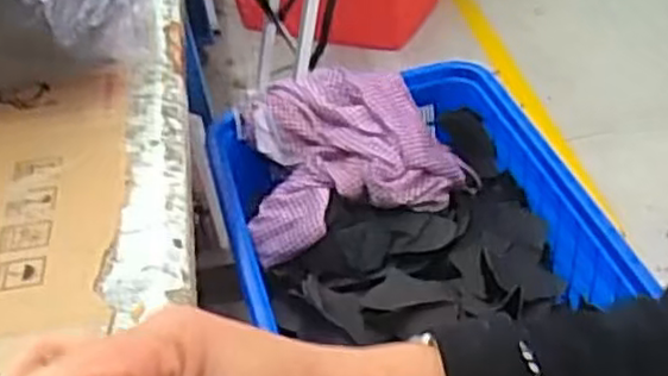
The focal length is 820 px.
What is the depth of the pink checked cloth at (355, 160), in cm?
137.3
